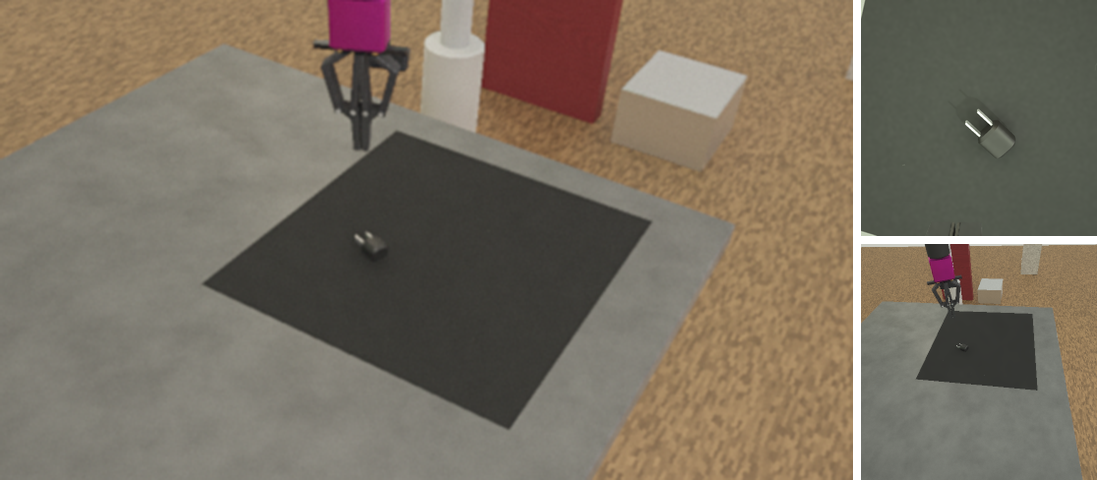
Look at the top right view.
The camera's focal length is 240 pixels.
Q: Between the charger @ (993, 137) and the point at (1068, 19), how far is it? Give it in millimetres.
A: 97 millimetres
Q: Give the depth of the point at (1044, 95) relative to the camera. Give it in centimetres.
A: 18.6 centimetres
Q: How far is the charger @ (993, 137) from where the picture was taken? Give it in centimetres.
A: 17.7 centimetres
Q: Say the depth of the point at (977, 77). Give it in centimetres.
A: 18.2 centimetres
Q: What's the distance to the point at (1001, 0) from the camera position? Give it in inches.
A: 6.5 inches
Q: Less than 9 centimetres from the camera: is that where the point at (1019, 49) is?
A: no
